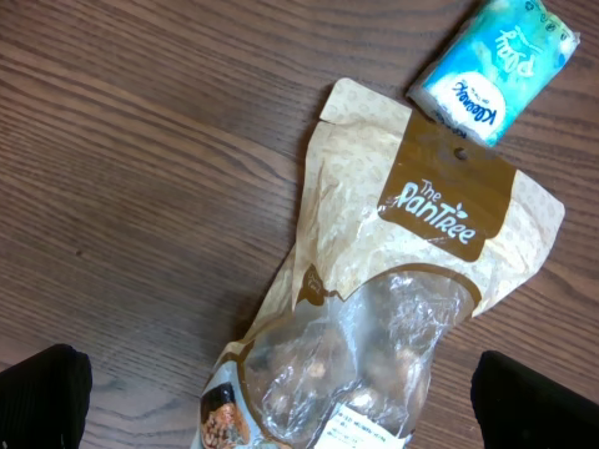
Holding the white printed label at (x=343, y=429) in place, does the gripper have to shift left to align with it horizontally?
(1) Yes (2) No
-> (2) No
Pretend the robot grabs the white printed label and brings it to the mint-green packet. Does the gripper carry it left or right in the frame?
(1) right (2) left
-> (1) right
If the gripper travels 0.15 m the way it's pointing, do its fingertips stop short of the point level with the white printed label?
(1) No (2) Yes
-> (1) No
Advancing 0.3 m: do the gripper fingertips stop short of the mint-green packet?
(1) Yes (2) No
-> (2) No
Which direction in the image, down or up, should the mint-green packet be moved toward the white printed label?
(1) down (2) up
-> (1) down
